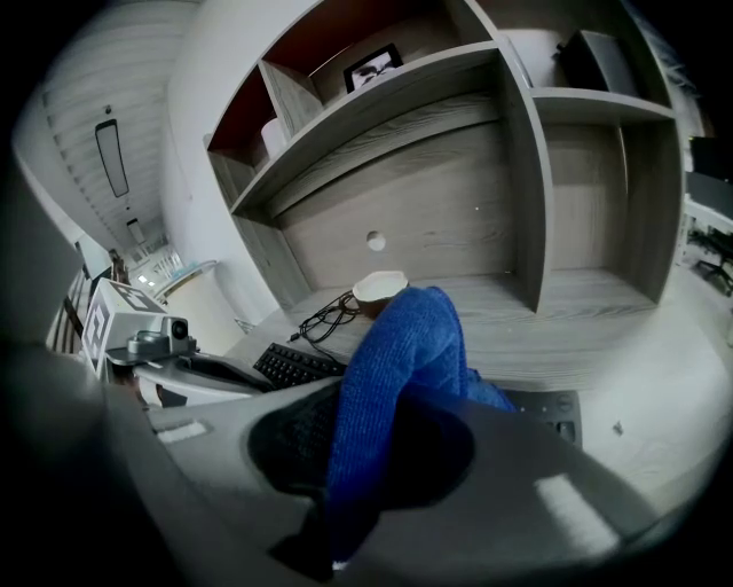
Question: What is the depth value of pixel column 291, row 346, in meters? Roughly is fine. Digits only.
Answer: 0.34

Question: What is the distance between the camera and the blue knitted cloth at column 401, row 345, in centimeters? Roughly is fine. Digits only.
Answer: 8

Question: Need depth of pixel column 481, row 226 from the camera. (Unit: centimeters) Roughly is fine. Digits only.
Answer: 28

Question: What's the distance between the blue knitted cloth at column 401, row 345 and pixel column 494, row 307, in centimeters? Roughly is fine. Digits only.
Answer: 25

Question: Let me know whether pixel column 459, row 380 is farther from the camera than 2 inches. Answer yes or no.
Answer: yes

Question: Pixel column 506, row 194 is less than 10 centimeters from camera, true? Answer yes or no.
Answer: no

